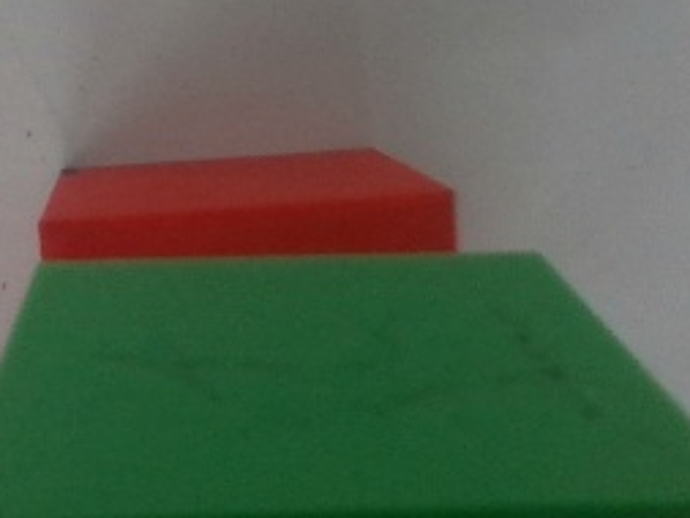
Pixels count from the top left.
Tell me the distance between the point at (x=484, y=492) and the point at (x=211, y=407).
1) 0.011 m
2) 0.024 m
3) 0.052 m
2
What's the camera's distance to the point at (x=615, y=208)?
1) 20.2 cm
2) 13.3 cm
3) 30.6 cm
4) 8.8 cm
1
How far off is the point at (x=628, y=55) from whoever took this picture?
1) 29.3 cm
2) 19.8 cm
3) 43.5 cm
2
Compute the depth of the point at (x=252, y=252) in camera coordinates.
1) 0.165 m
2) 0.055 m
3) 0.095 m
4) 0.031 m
1
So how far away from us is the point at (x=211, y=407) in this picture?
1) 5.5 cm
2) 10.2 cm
2
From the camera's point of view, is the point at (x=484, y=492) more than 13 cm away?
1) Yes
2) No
2
